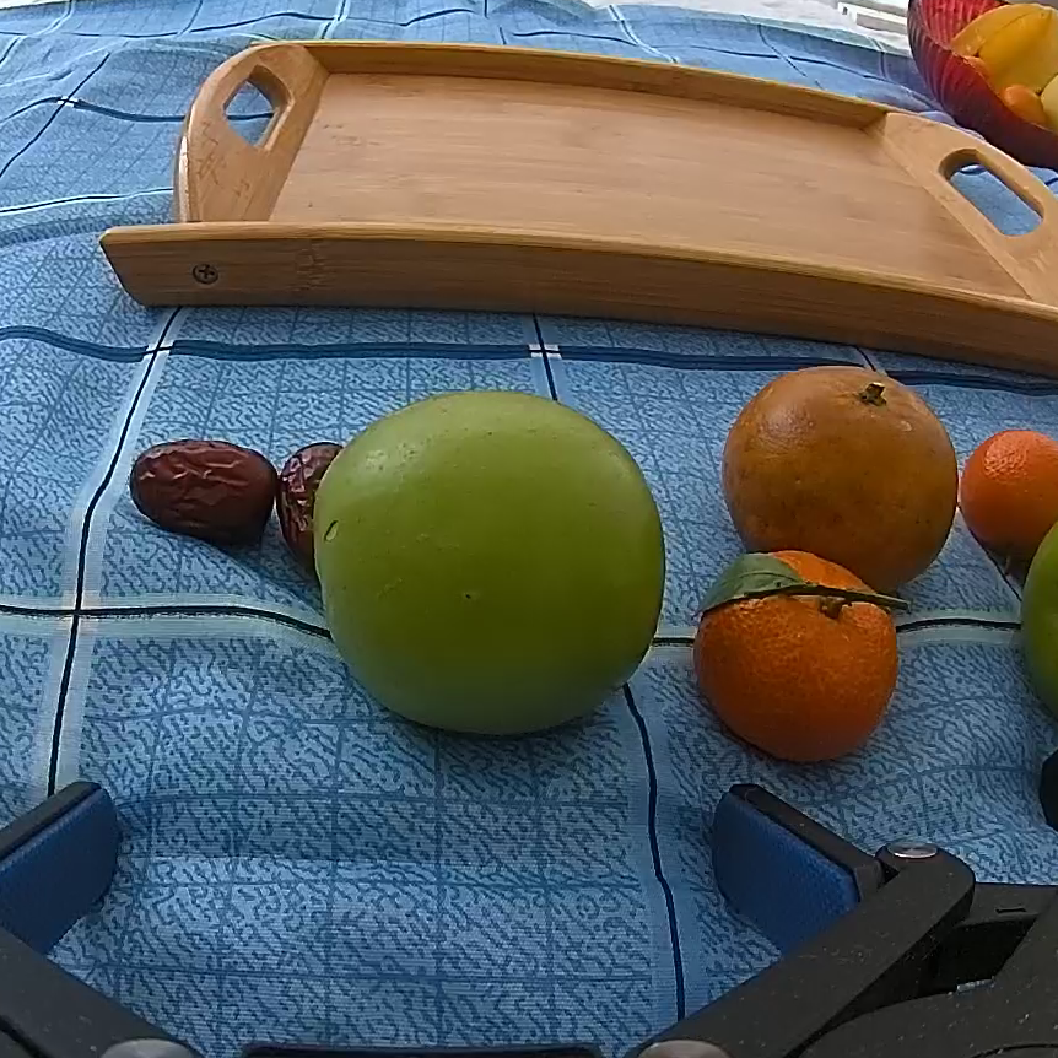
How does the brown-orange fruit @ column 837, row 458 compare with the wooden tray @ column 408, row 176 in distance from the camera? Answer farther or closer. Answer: Closer.
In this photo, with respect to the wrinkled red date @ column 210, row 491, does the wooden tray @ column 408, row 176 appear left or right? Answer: Right.
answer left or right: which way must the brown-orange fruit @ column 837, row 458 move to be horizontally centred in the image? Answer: Left.
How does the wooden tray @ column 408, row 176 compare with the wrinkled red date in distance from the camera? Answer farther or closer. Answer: Farther.
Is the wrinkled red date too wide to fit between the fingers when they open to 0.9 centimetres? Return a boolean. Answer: True
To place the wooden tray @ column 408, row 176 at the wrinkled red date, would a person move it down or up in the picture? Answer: Down.
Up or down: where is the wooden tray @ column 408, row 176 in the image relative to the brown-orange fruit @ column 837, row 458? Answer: Up.
